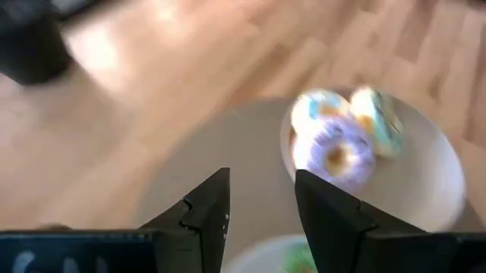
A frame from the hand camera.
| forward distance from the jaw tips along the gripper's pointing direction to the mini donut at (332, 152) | 13.5 centimeters |
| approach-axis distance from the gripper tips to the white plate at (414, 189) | 15.1 centimeters |
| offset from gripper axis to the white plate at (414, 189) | right: 18.7 centimeters; down: 9.7 centimeters |
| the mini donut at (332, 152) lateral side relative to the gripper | right |
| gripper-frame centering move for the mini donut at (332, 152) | right: 7.9 centimeters; down: 4.4 centimeters |
